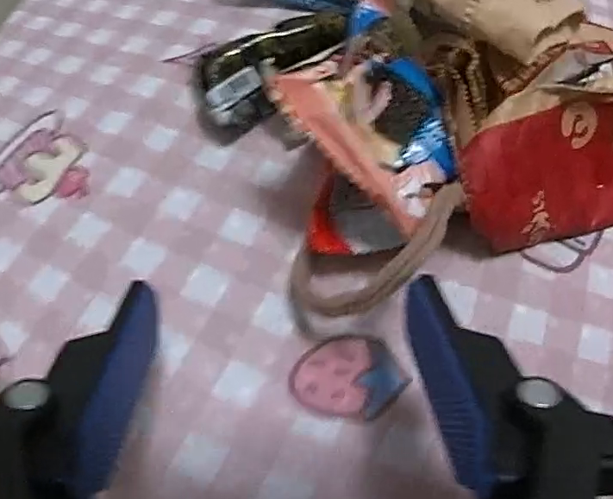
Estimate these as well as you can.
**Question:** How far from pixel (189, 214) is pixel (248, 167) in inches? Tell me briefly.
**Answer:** It comes to 1.1in.

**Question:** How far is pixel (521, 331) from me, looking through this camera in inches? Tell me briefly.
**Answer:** Somewhere near 6.0in.

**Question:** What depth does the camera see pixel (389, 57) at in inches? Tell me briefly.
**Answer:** 7.0in from the camera.

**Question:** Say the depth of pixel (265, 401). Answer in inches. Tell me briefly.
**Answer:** The camera is 5.7in from pixel (265, 401).

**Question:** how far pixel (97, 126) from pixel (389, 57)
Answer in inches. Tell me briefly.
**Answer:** That's roughly 4.7in.

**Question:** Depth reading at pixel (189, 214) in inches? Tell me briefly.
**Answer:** 7.0in.

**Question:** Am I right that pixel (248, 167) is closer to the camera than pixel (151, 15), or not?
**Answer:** yes

